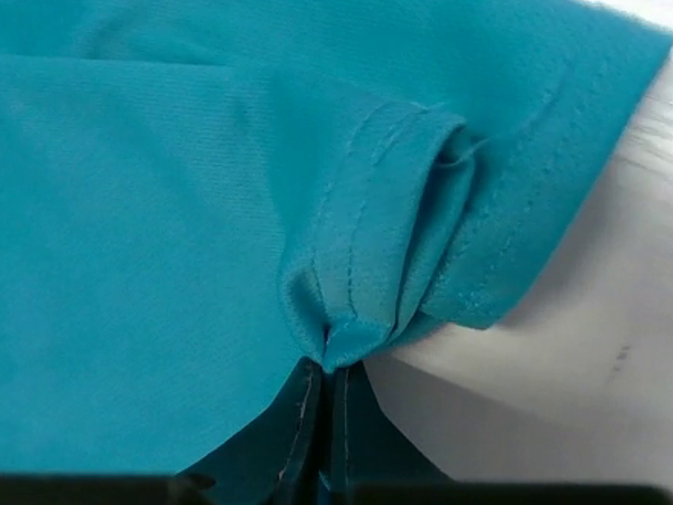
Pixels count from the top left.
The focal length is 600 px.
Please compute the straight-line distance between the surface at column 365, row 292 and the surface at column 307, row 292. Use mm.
Estimated: 15 mm.
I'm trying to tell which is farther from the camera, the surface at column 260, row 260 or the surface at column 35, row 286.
I'd go with the surface at column 35, row 286.
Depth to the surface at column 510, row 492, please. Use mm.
That's 32 mm.
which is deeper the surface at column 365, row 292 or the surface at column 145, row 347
The surface at column 145, row 347, by depth.
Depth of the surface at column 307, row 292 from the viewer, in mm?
131 mm, roughly.
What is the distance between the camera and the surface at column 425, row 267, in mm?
121 mm from the camera.
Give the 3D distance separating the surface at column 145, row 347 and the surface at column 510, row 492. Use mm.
Somewhere around 157 mm.
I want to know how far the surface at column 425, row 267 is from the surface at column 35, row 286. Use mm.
Estimated: 130 mm.
